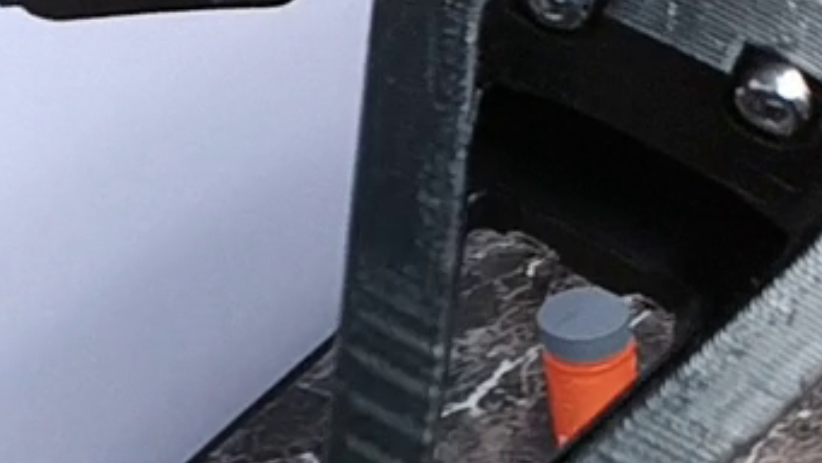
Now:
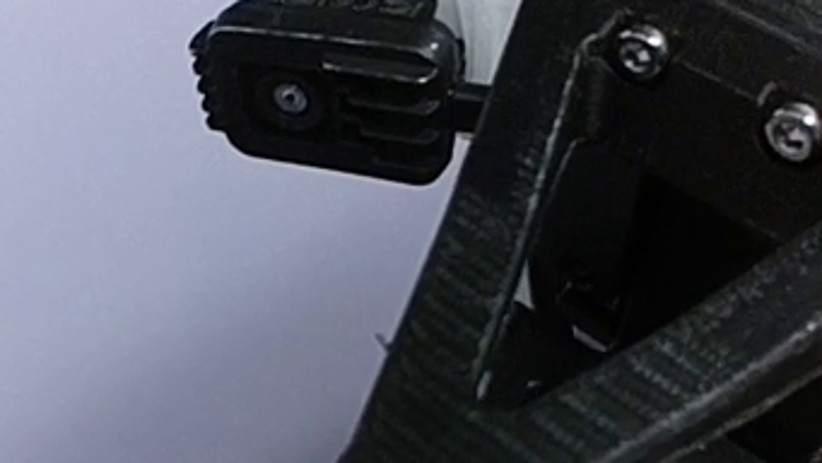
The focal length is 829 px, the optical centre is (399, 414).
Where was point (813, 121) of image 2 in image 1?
moved
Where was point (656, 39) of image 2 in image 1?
moved
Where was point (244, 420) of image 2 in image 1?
[205, 282]
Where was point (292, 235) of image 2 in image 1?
[247, 86]
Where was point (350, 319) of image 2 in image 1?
[313, 172]
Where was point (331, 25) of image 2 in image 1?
moved
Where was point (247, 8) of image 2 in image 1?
moved
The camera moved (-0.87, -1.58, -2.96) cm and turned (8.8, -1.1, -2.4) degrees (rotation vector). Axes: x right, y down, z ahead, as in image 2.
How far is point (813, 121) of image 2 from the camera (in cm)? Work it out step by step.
In image 1: it moved, so can't triangulate
Estimated depth ~ 8.2 cm
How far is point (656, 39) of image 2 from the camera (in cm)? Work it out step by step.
In image 1: it moved, so can't triangulate
Estimated depth ~ 8.9 cm
